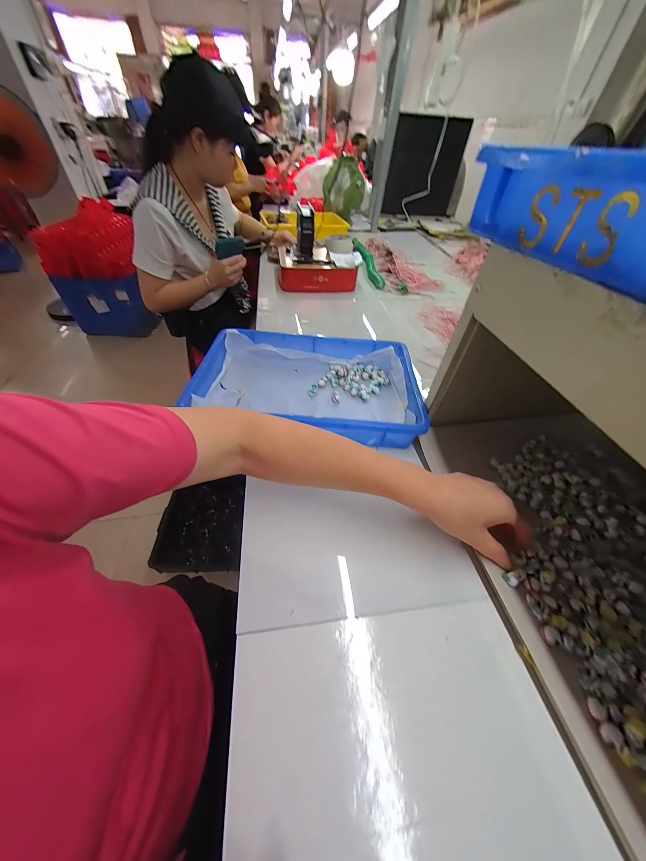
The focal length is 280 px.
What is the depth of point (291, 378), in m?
0.471
